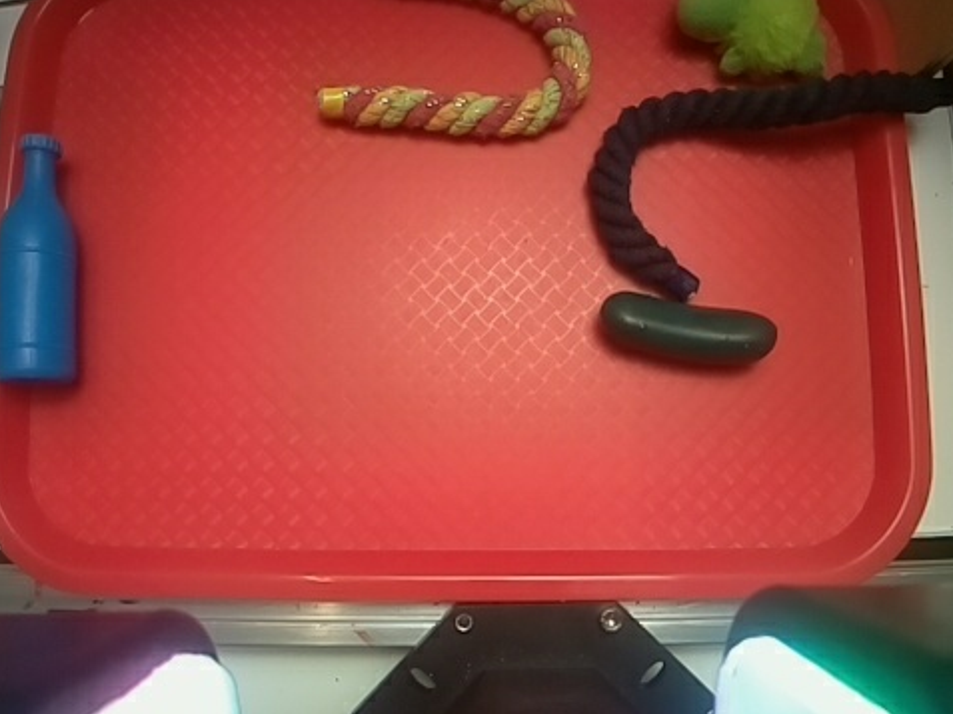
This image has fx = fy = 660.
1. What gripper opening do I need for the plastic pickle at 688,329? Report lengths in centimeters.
About 2.3 cm.
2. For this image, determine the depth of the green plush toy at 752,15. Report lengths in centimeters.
About 27.3 cm.
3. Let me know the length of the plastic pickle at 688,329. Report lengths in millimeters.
About 74 mm.
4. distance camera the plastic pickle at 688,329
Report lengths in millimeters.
About 273 mm.
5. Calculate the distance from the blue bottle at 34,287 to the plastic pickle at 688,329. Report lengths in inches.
About 11.0 in.
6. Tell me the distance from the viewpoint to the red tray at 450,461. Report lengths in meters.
About 0.289 m.
